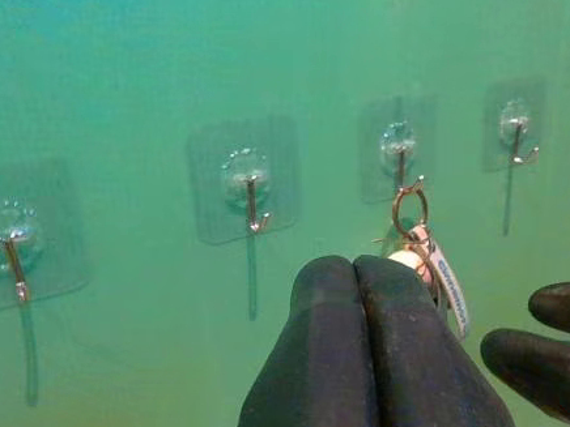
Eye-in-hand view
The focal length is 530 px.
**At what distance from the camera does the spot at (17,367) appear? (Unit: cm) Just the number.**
22.2

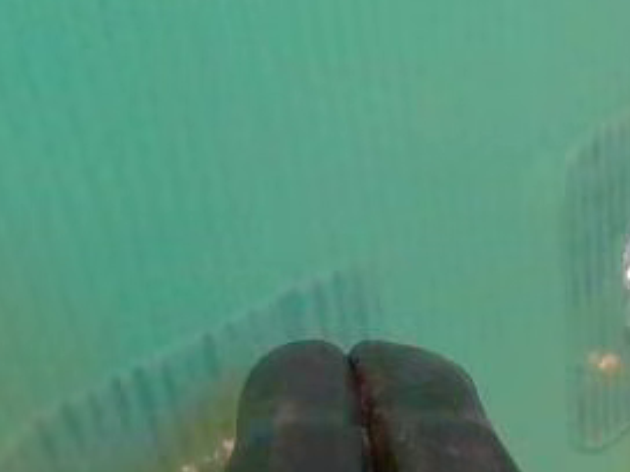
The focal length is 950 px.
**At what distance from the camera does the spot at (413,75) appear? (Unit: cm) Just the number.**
11.3

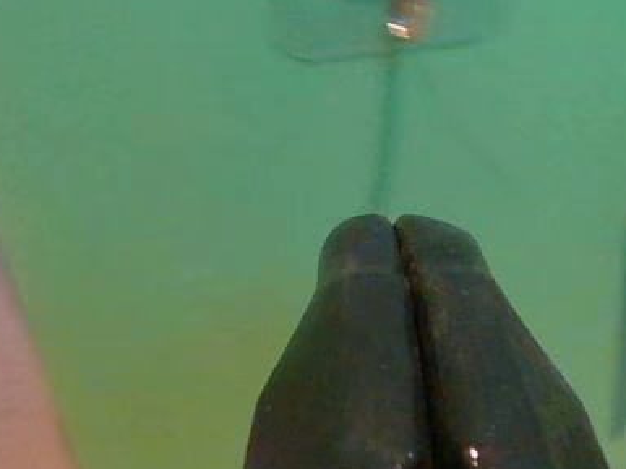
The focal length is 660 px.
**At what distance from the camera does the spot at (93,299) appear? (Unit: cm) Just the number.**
17.2

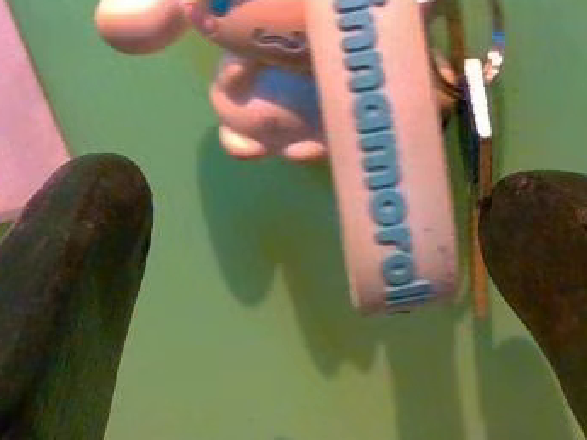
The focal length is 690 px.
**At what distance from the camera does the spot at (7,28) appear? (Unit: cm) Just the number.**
12.2

